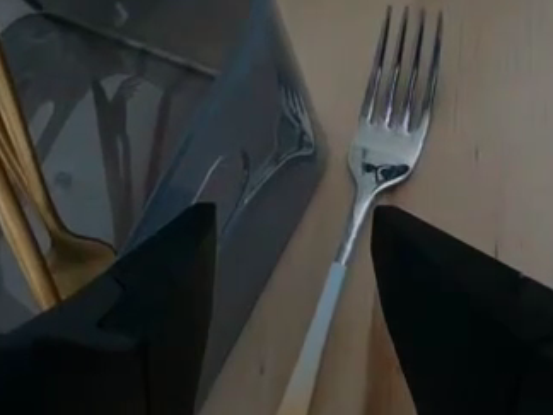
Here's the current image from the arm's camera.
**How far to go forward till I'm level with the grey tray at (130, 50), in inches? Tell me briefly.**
Still 5.0in.

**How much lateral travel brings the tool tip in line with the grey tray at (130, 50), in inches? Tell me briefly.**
Roughly 2.4in left.

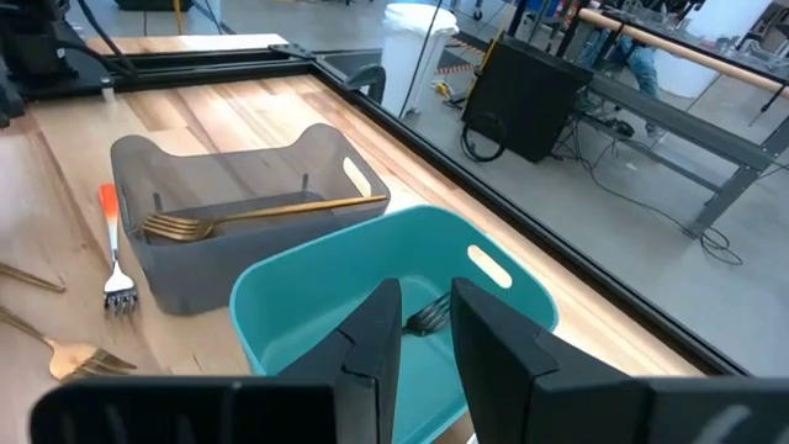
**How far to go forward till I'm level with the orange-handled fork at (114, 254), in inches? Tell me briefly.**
Still 7.9in.

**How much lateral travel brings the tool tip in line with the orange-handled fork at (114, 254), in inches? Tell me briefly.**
Roughly 9.4in left.

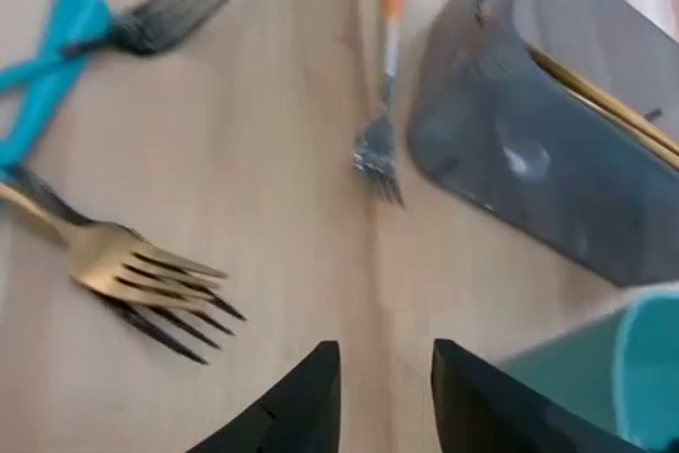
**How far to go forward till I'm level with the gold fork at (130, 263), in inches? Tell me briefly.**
Still 2.5in.

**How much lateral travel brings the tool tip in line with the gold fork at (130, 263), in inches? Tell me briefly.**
Roughly 3.3in left.

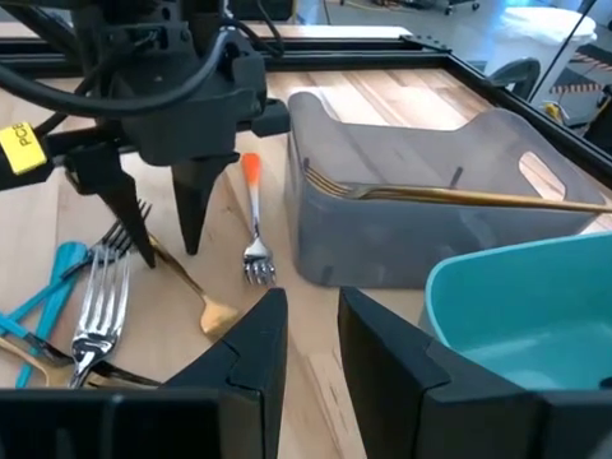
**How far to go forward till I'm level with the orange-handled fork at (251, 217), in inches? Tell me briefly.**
Still 8.7in.

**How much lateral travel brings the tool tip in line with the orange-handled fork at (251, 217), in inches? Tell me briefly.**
Roughly 1.3in left.

